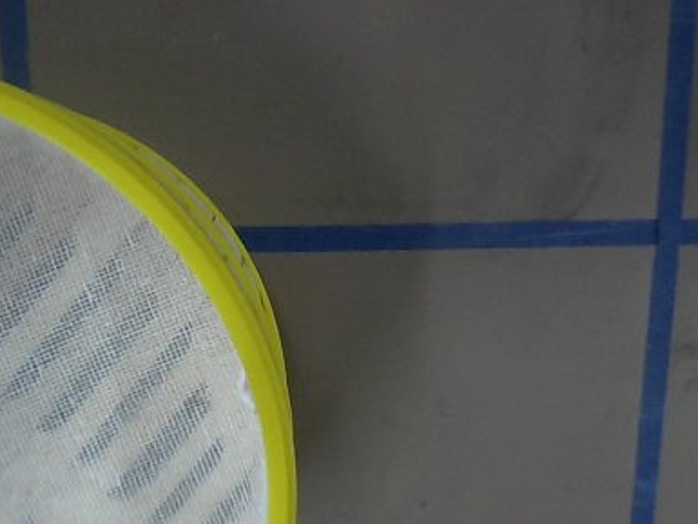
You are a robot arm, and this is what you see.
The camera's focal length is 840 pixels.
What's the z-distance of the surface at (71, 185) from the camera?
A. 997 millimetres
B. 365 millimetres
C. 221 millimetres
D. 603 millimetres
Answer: C
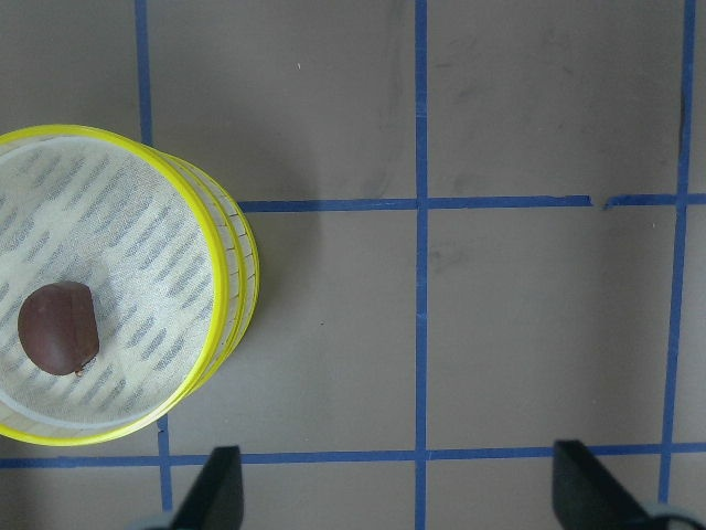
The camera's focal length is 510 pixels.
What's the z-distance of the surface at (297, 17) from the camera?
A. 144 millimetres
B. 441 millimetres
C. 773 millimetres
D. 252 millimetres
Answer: B
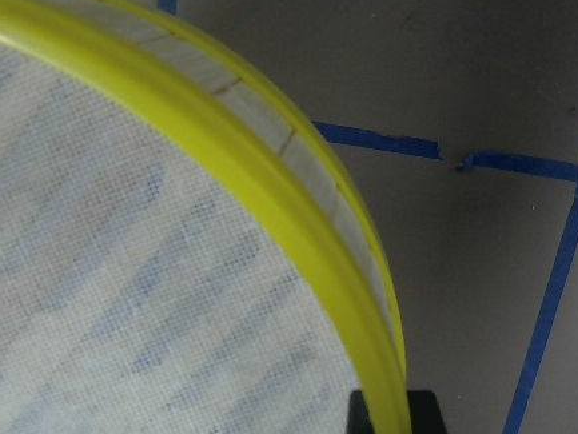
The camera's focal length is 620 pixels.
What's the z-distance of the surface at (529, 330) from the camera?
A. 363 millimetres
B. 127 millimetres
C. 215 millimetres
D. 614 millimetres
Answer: A
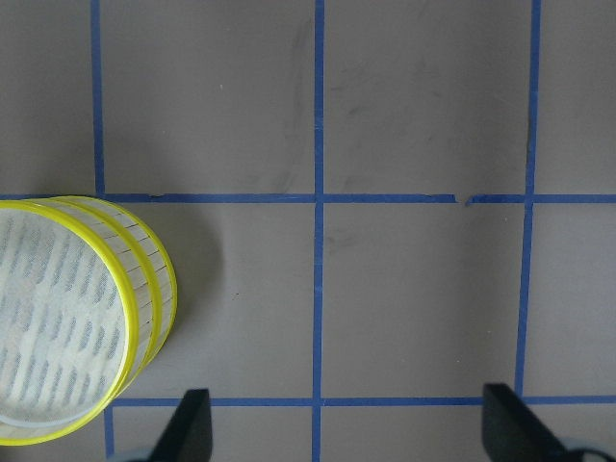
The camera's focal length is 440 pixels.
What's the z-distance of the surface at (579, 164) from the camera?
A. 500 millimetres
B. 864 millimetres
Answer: A
